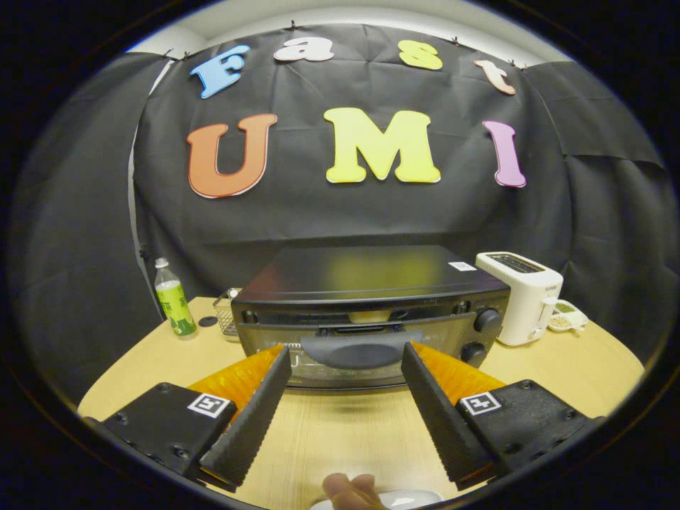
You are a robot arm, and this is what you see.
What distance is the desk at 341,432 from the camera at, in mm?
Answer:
I'd estimate 207 mm.
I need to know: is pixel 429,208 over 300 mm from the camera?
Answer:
Yep
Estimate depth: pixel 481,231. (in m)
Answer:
About 0.646 m from the camera.
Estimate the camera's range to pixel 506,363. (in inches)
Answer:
Pixel 506,363 sits about 11.3 in away.
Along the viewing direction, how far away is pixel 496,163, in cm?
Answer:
Roughly 60.5 cm from the viewpoint.
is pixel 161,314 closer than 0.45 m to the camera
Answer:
Nope
